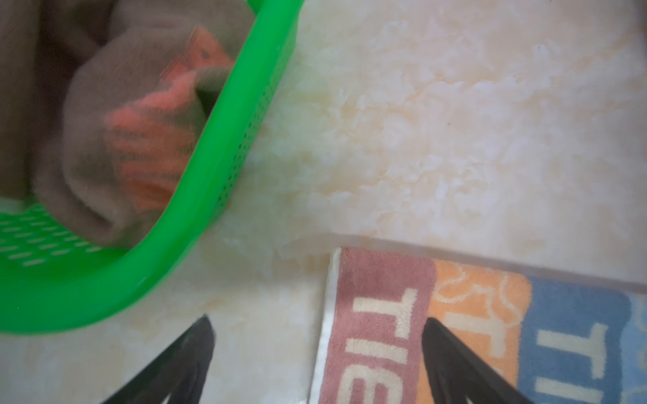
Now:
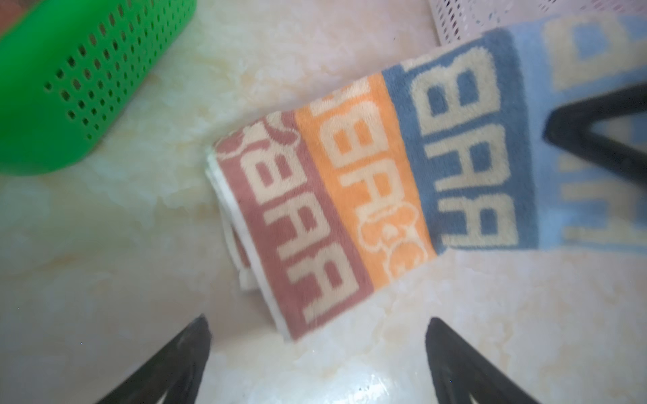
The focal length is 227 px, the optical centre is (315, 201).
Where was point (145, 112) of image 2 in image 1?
[259, 165]
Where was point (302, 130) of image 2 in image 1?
moved
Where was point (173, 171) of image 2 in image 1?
[284, 222]
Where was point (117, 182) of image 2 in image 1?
[243, 236]
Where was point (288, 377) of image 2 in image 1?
out of view
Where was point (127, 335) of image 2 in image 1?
[259, 371]
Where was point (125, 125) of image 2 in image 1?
[244, 180]
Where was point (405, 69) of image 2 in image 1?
moved
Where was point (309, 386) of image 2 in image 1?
out of view
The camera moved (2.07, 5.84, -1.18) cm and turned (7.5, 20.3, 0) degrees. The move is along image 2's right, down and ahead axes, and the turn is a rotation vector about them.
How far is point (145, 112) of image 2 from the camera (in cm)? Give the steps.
Match in image 1: (259, 165)
Lens distortion: small
Corrected for the turn = (259, 165) rotated by (-7.5, -20.3, 0) degrees = (162, 192)
Parallax in y = 192 - 112 = 80 px
Pixels from centre = 192 - 201 = -9 px
Depth = (focal length * move down - pixels from centre * move ahead) / parallax = (227 * 5.84 - (-9) * (-1.18)) / 80 = (1325.68 - 10.62) / 80 = 1315.06 / 80 = 16.4 cm
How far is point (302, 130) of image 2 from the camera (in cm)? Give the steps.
Match in image 1: it moved, so can't triangulate
Depth ~ 15.6 cm
